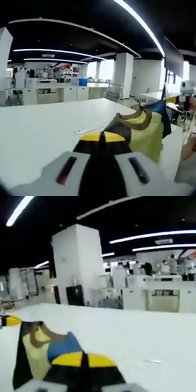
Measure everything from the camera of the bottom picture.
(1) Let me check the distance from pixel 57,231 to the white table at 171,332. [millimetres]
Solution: 3958
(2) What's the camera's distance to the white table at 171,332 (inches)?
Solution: 24.4
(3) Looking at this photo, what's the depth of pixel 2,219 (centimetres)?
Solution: 184.7
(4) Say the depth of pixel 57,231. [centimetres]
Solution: 343.4
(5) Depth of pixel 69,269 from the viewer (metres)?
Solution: 3.072
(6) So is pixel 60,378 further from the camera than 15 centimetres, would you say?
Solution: No.
